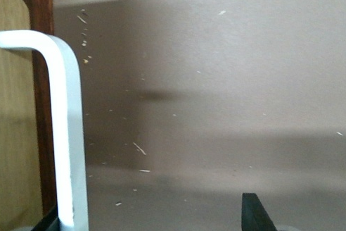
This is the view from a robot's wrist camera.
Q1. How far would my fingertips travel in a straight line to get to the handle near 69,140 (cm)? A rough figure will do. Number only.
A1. 8

